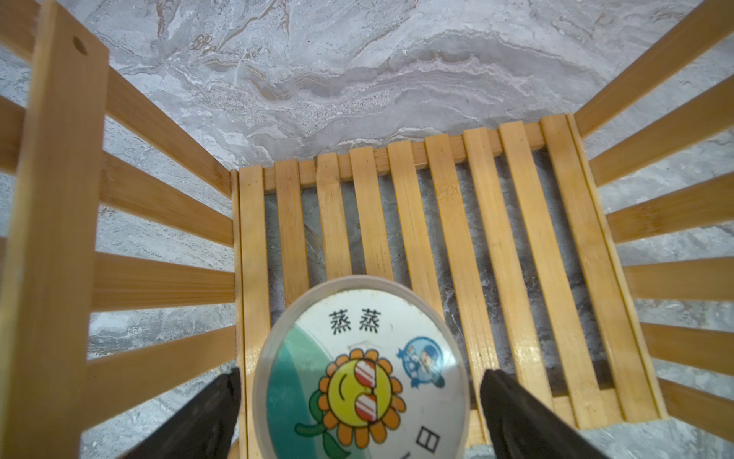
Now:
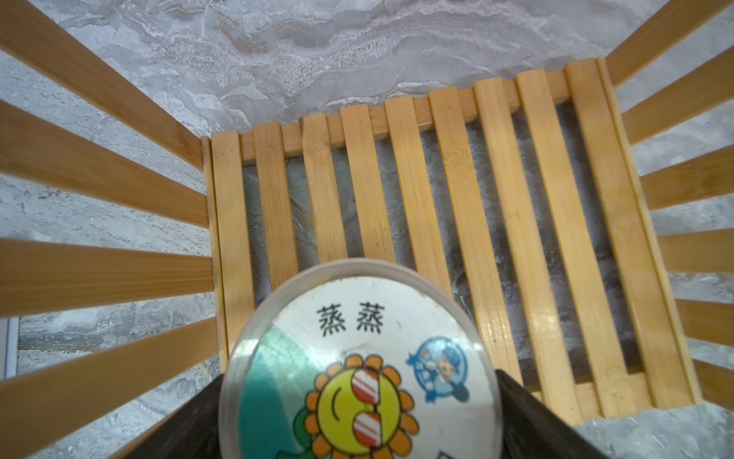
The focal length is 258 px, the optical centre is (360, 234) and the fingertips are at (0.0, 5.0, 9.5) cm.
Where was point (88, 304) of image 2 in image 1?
[133, 307]
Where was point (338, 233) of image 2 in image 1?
[345, 255]
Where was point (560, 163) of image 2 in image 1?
[537, 201]
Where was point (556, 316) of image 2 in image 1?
[535, 334]
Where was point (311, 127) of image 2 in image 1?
[324, 164]
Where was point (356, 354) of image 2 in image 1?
[358, 348]
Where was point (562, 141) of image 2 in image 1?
[538, 182]
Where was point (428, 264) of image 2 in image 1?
[422, 284]
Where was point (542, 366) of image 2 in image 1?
[523, 380]
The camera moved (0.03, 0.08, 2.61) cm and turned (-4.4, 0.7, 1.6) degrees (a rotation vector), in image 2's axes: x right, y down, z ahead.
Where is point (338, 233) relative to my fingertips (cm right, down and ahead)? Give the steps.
Match in image 1: (345, 255)
Lens distortion: small
Without the rotation = (345, 255) rotated by (4.4, -0.7, -1.6) degrees = (342, 236)
Disparity in x = 342 - 338 = 4 px, too small to triangulate
Depth by eye: about 16.6 cm
Right of the camera = (x - centre x) * depth / focal length = (338 - 360) * 16.6 / 258 = -1.4 cm
Down from the camera = (y - centre y) * depth / focal length = (233 - 234) * 16.6 / 258 = -0.1 cm
Offset = (right, down, depth) - fingertips = (-1.4, -0.1, 16.6) - (0.0, 5.0, 9.5) = (-1.4, -5.1, 7.1) cm
Between the fingers? no
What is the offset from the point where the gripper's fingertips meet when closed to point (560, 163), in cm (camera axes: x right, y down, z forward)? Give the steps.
Match in image 1: (537, 201)
Lens distortion: small
Without the rotation = (537, 201) rotated by (4.4, -0.7, -1.6) degrees = (533, 176)
Disparity in x = 533 - 560 = -27 px
Pixels from centre = 533 - 360 = 173 px
Depth = (focal length * move right - pixels from centre * move ahead) / disparity = (258 * 0.03 - 173 * 2.61) / (-27) = (7.74 - 451.53) / (-27) = -443.79 / (-27) = 16.4 cm
Right of the camera: about 12.7 cm
Down from the camera: about -4.2 cm
Offset = (right, down, depth) - fingertips = (12.7, -4.2, 16.4) - (0.0, 5.0, 9.5) = (12.7, -9.2, 6.9) cm
Between the fingers? no
